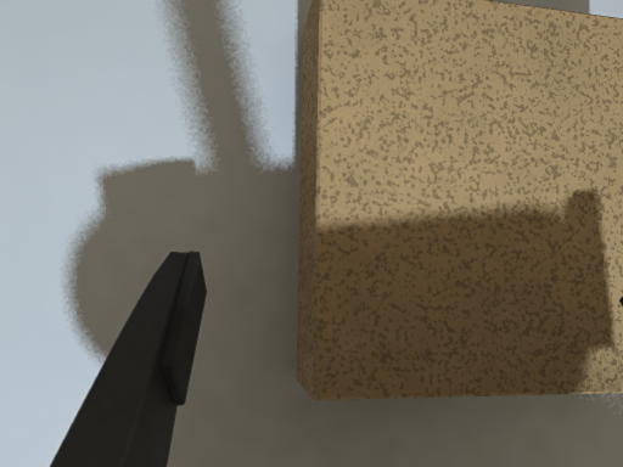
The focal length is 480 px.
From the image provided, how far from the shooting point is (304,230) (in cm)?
13.9

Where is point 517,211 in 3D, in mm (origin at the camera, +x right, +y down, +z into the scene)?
(57, -6, 133)

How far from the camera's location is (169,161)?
144mm

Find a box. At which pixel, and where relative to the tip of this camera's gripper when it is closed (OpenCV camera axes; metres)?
[460,201], offset (0.014, -0.019, 0.016)

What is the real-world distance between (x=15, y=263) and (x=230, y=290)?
0.060 metres

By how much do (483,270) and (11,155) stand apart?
0.136 meters

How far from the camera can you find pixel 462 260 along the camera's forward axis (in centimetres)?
12.8

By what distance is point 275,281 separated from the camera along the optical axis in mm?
146

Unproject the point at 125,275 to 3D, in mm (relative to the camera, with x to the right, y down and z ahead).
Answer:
(-54, 12, 138)

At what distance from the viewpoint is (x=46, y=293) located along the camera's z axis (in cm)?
13.4

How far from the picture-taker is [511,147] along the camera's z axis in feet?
0.441

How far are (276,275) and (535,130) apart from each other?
3.39 inches

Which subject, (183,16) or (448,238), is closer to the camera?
(448,238)

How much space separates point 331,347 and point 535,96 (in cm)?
9.2

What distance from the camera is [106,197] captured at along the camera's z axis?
140mm

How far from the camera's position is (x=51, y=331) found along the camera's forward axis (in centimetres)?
13.3
